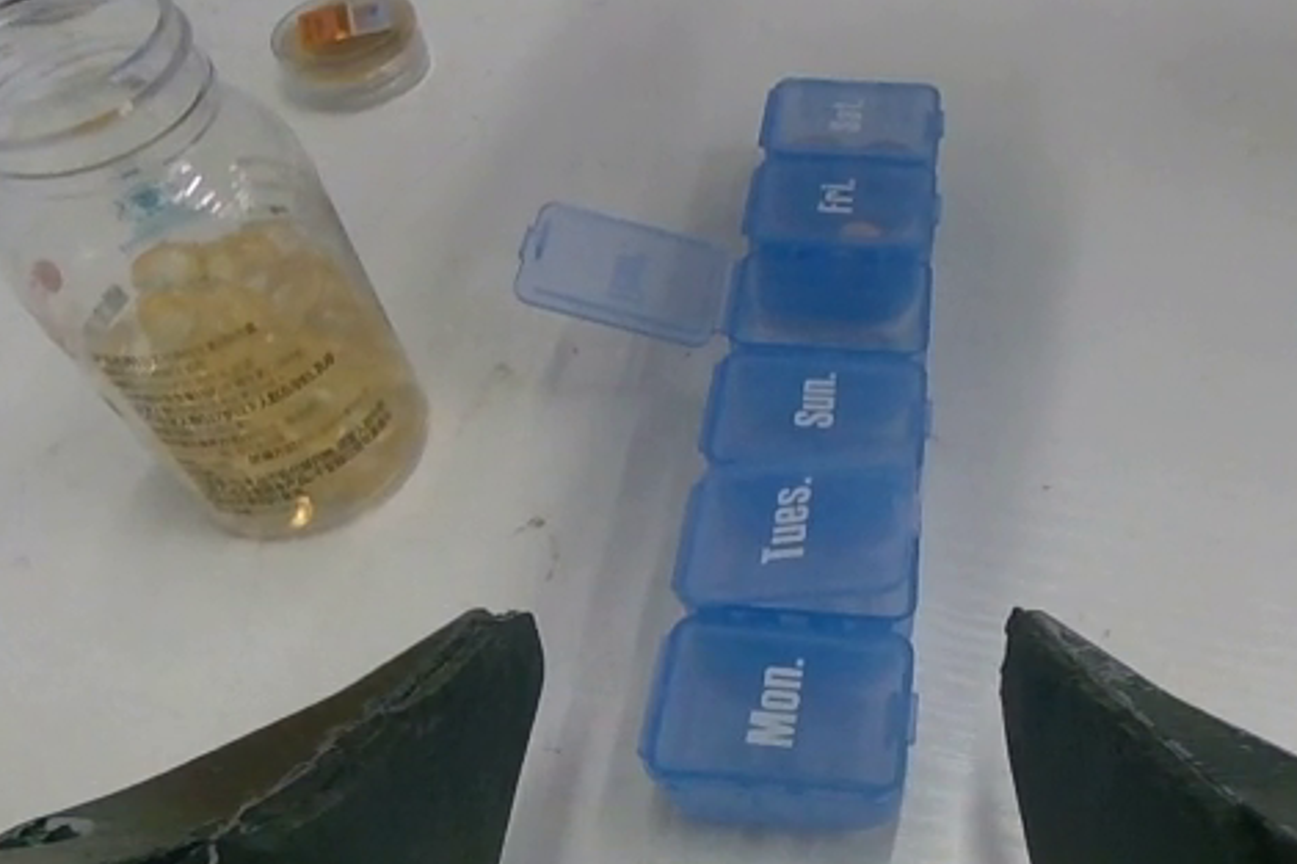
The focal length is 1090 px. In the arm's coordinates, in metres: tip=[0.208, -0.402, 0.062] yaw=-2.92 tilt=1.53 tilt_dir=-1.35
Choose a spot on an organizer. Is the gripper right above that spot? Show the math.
Organizer: at (779, 724)
Where the gripper would land: (769, 696)
Gap right in the image ≈ 0.002 m
Gap up in the image ≈ -0.005 m
Image right, in the arm's axes = (cos(yaw), sin(yaw)) = (cos(-2.92), sin(-2.92)) = (-0.976, -0.220)
Image up, in the arm's axes = (-sin(yaw), cos(yaw)) = (0.220, -0.976)
Move = gap right · image right + gap up · image up = 0.002 · (-0.976, -0.220) + (-0.005) · (0.220, -0.976) = (-0.003, 0.004) m
Target = tip + move = (0.208, -0.402) + (-0.003, 0.004) = (0.205, -0.398) m
Length of the move = √((-0.003)² + 0.004²) = 0.005 m
Lined up (within 0.02 m)? 0.005 < 0.02, so yes
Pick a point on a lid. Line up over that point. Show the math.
Lid: at (779, 401)
Where the gripper would land: (769, 696)
Gap right in the image ≈ 0.001 m
Gap up in the image ≈ 0.059 m
Image right, in the arm's axes = (cos(yaw), sin(yaw)) = (cos(-2.92), sin(-2.92)) = (-0.976, -0.220)
Image up, in the arm's axes = (-sin(yaw), cos(yaw)) = (0.220, -0.976)
Move = gap right · image right + gap up · image up = 0.001 · (-0.976, -0.220) + 0.059 · (0.220, -0.976) = (0.012, -0.058) m
Target = tip + move = (0.208, -0.402) + (0.012, -0.058) = (0.220, -0.460) m
Length of the move = √(0.012² + (-0.058)²) = 0.059 m
Lined up before the move (within 0.02 m)? 0.059 ≥ 0.02, so no
